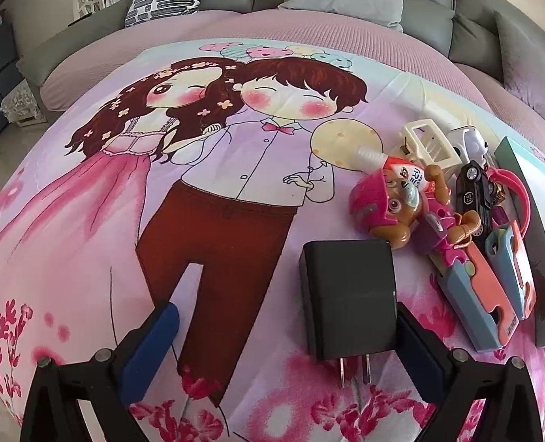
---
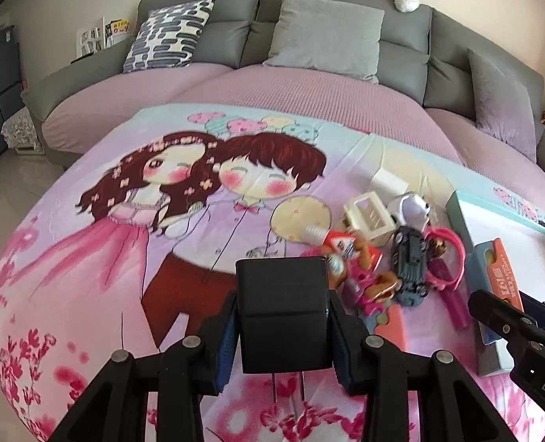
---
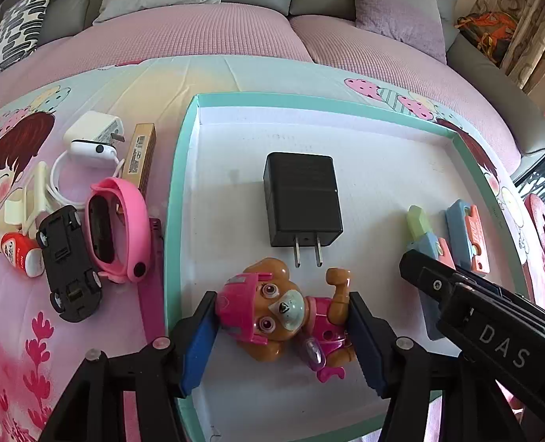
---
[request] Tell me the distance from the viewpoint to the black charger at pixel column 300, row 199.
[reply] Maybe 5.2 inches.
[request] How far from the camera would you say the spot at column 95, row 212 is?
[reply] I'd estimate 4.8 inches.
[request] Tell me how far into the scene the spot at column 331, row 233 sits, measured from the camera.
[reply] About 5.1 inches from the camera.
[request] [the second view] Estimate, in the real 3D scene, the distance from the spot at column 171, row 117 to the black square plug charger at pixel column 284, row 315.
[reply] Close to 16.5 inches.
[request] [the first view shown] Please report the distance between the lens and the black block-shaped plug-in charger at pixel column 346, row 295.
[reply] Estimated at 3.6 inches.
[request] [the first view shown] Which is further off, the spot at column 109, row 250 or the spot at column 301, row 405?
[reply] The spot at column 109, row 250 is further.
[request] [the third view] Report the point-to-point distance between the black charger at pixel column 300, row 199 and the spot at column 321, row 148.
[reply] About 3.2 inches, straight-line.
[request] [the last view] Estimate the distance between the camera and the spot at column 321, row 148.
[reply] Depth: 7.6 inches.
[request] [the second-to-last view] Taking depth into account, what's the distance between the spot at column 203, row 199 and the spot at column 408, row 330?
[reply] approx 9.4 inches
